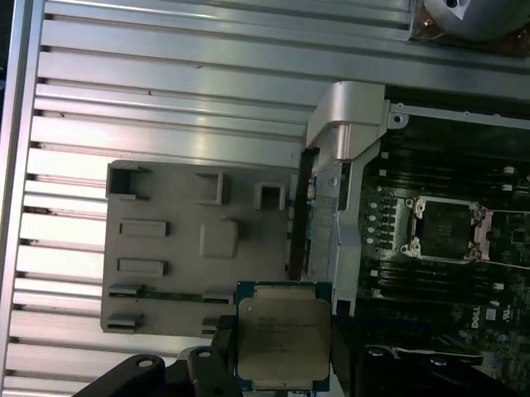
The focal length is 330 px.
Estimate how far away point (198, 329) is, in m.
0.392
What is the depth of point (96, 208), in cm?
39.7
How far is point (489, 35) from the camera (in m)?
0.393
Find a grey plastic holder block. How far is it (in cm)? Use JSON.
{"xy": [204, 233], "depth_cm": 25.7}
